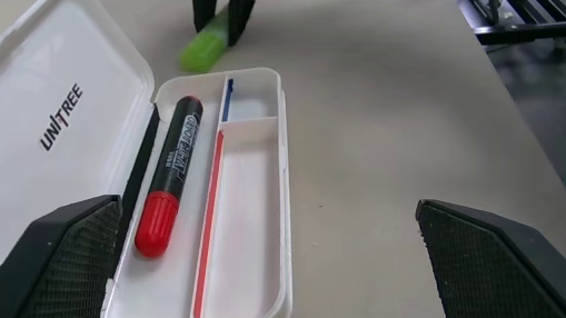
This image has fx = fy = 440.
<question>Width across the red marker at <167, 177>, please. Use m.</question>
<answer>0.015 m</answer>
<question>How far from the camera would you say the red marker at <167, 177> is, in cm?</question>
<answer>21.2 cm</answer>
